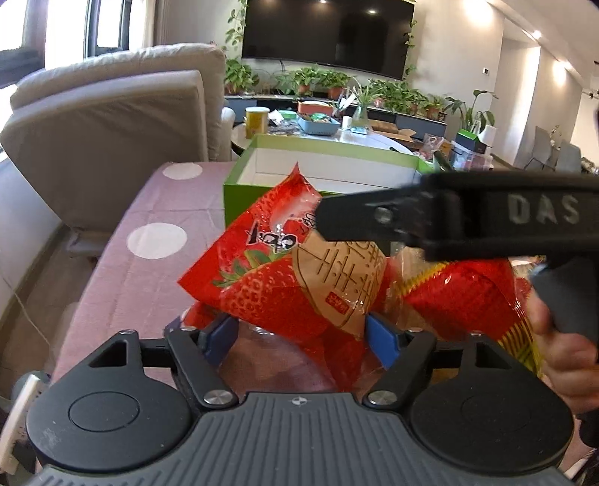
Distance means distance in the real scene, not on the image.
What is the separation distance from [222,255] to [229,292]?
0.022 metres

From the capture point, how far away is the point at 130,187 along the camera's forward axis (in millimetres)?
593

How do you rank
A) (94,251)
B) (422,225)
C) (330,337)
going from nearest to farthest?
(422,225)
(330,337)
(94,251)

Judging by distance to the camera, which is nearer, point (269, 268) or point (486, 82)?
point (269, 268)

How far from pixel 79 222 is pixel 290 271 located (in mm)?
871

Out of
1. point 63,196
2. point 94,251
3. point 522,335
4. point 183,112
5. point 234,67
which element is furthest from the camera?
point 234,67

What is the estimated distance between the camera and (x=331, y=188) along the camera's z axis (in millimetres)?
423

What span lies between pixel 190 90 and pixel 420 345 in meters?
0.522

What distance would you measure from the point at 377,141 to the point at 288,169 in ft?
2.860

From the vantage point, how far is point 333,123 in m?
1.048

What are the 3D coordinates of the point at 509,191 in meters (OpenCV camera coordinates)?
(0.062, -0.018, 0.064)

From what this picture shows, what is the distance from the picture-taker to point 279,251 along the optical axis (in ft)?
0.494

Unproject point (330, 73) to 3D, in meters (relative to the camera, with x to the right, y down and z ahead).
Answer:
(0.274, -1.576, 2.115)

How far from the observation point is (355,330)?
14.9 cm

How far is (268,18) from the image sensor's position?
1773mm

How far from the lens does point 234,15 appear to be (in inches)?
66.92

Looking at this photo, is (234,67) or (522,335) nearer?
(522,335)

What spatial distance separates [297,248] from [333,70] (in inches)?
102.87

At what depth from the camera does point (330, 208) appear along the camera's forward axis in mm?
110

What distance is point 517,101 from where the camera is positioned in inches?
107.59

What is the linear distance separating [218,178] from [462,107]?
321.7 cm

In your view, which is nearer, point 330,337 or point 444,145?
point 330,337

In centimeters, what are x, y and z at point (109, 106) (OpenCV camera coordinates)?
(-35.8, -27.3, 38.5)
